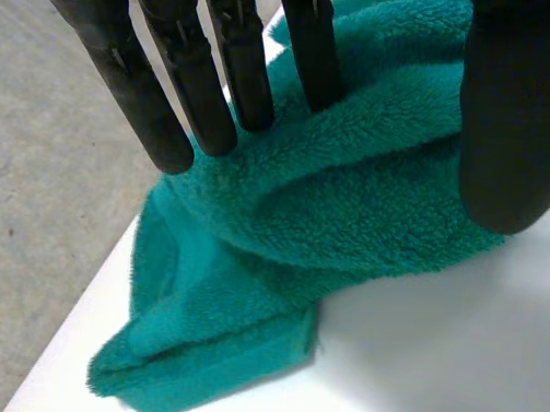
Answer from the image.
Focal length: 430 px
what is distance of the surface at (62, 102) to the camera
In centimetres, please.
Looks like 50.1 centimetres.
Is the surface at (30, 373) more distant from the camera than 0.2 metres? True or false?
True.
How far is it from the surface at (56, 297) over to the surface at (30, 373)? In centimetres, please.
Roughly 8.2 centimetres in a straight line.
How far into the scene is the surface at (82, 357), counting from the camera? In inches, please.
Estimated at 15.4 inches.
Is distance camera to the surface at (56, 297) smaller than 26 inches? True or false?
True.
